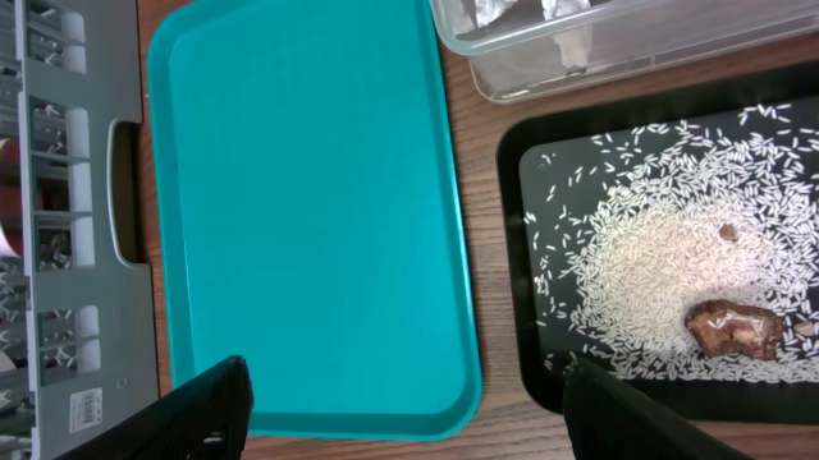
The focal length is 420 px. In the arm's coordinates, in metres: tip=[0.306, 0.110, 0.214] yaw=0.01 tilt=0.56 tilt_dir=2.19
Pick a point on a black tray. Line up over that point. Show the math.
Black tray: at (774, 403)
Spot straight below the gripper: (508, 284)
Gap right in the picture ~ 0.154 m
Gap up in the picture ~ -0.065 m
Picture right, in the arm's axes = (cos(yaw), sin(yaw)) = (cos(0.01), sin(0.01)) = (1.000, 0.010)
Picture up, in the arm's axes = (-sin(yaw), cos(yaw)) = (-0.010, 1.000)
Move = gap right * picture right + gap up * picture up = 0.154 * (1.000, 0.010) + (-0.065) * (-0.010, 1.000) = (0.155, -0.063) m
Target = tip + move = (0.306, 0.110) + (0.155, -0.063) = (0.461, 0.047) m
Length of the move = sqrt(0.155**2 + (-0.063)**2) = 0.167 m
Lined up before the move (within 0.02 m)? 0.167 >= 0.02, so no
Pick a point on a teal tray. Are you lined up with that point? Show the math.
Teal tray: at (311, 225)
Spot straight below the gripper: (508, 284)
Gap right in the picture ~ -0.170 m
Gap up in the picture ~ 0.043 m
Picture right, in the arm's axes = (cos(yaw), sin(yaw)) = (cos(0.01), sin(0.01)) = (1.000, 0.010)
Picture up, in the arm's axes = (-sin(yaw), cos(yaw)) = (-0.010, 1.000)
Move = gap right * picture right + gap up * picture up = -0.170 * (1.000, 0.010) + 0.043 * (-0.010, 1.000) = (-0.170, 0.041) m
Target = tip + move = (0.306, 0.110) + (-0.170, 0.041) = (0.136, 0.151) m
Length of the move = sqrt((-0.170)**2 + 0.041**2) = 0.175 m
Lined up (within 0.02 m)? 0.175 >= 0.02, so no
